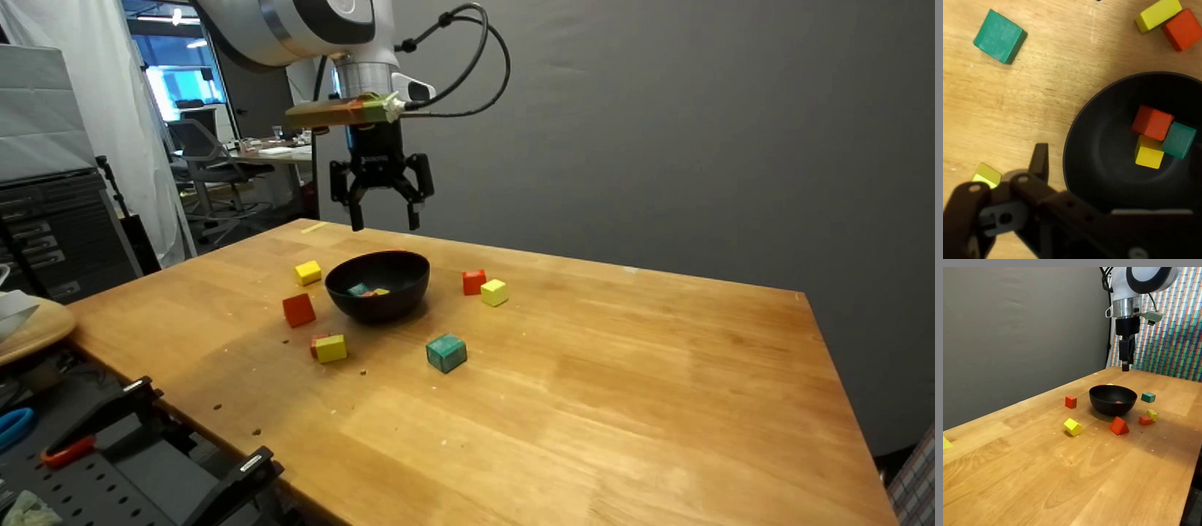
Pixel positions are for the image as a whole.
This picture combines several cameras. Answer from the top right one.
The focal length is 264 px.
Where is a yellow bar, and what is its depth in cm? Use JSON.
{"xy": [1158, 15], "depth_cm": 25.5}
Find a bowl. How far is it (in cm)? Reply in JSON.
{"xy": [1102, 118], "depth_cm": 29.9}
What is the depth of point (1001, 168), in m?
0.324
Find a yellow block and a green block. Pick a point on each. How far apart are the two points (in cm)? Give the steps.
Yellow block: at (1149, 153), depth ≈ 28.5 cm
Green block: at (1180, 140), depth ≈ 27.0 cm
Gap in the image plane ≈ 3.1 cm
Depth gap = 28.5 - 27.0 = 1.5 cm
Total distance = √(gap in the image plane² + depth gap²) = √(3.1² + 1.5²) = 3.4 cm
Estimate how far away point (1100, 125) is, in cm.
30.3
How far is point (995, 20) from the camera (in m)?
0.261
